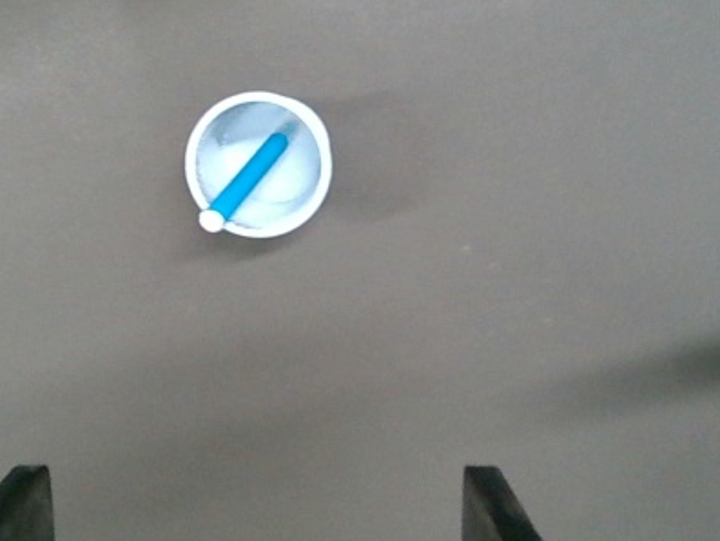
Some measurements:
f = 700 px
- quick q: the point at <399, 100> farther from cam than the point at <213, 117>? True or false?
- true
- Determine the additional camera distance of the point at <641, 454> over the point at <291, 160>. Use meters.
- About 0.081 meters further away.
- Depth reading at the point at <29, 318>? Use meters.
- 0.550 meters or so.
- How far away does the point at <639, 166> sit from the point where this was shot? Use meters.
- It's 0.539 meters away.
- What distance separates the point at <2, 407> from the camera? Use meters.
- It's about 0.568 meters away.
